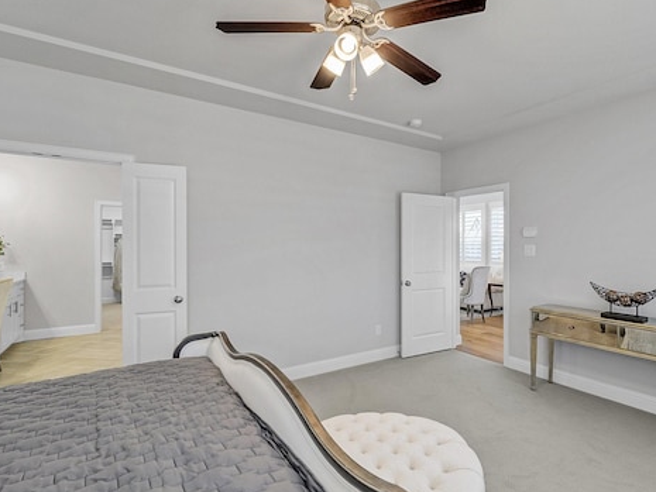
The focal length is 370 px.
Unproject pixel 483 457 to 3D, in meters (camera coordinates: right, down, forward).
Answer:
(1.02, 1.38, 2.30)

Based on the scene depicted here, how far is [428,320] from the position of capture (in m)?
4.56

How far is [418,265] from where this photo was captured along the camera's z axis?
14.8 ft

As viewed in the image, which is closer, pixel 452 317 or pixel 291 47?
pixel 291 47

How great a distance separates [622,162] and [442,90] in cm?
171

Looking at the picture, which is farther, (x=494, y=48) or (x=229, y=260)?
(x=229, y=260)

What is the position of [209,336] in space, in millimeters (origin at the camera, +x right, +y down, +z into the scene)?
(-795, 626, 2664)

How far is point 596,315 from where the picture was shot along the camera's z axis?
2913 millimetres

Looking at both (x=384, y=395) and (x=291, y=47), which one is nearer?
(x=291, y=47)

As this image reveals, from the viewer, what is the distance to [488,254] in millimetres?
7721

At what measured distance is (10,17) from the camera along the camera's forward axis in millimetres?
2390

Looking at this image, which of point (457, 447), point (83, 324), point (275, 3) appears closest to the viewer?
point (457, 447)

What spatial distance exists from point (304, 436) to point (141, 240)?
2488mm

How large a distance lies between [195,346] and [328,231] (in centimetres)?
193

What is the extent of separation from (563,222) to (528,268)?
24.1 inches

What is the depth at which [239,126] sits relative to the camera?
3.61 metres

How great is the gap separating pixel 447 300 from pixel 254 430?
383cm

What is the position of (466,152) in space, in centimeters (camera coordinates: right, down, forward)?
(178, -118, 455)

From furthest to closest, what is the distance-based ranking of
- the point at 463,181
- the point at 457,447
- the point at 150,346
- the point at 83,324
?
the point at 83,324, the point at 463,181, the point at 150,346, the point at 457,447

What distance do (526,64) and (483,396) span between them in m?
2.76

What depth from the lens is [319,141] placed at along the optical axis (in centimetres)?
402

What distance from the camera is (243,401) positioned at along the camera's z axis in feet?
5.41

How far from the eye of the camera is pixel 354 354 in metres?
4.22
